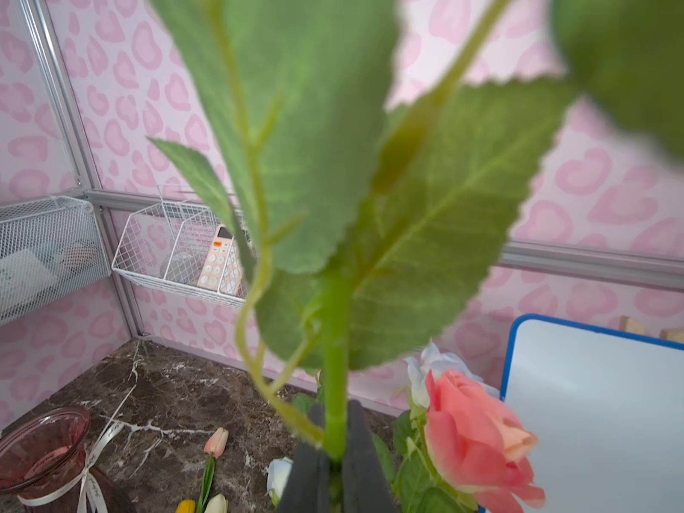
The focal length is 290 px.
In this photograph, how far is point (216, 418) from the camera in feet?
1.95

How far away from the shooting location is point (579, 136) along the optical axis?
1.299 ft

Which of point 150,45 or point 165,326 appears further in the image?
point 165,326

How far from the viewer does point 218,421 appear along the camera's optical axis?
589 millimetres

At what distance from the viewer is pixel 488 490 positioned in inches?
6.22

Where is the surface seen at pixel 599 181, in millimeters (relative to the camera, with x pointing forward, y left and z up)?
(406, -347, 94)

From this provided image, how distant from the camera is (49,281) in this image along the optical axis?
1.805 ft

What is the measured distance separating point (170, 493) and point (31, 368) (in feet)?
1.54

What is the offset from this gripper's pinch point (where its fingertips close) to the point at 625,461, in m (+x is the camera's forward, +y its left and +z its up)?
(0.191, -0.272, -0.130)

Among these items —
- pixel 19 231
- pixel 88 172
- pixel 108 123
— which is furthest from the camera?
pixel 88 172

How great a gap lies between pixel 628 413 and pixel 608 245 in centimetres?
23.4

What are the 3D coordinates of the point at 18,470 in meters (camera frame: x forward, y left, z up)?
(0.304, 0.367, -0.226)

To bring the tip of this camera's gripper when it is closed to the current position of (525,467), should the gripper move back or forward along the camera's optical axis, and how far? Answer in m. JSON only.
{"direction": "forward", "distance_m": 0.068}

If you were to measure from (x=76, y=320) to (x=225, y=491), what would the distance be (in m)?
0.57

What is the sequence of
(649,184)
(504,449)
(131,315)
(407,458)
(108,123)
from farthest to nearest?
1. (131,315)
2. (108,123)
3. (649,184)
4. (407,458)
5. (504,449)

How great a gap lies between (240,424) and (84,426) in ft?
0.98

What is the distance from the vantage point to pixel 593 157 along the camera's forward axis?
39.9cm

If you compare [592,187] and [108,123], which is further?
[108,123]

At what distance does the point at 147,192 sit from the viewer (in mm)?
652

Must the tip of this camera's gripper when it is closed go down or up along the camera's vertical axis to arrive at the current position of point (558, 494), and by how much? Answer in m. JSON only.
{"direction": "down", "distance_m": 0.177}

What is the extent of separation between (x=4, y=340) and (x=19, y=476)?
458 mm

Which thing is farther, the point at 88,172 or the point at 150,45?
the point at 88,172

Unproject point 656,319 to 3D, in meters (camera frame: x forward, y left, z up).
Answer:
(0.444, -0.458, -0.086)

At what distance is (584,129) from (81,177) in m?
0.97

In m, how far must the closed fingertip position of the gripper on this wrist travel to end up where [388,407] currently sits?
0.61

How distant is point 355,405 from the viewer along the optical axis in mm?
91

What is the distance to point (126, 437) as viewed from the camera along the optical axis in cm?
55.1
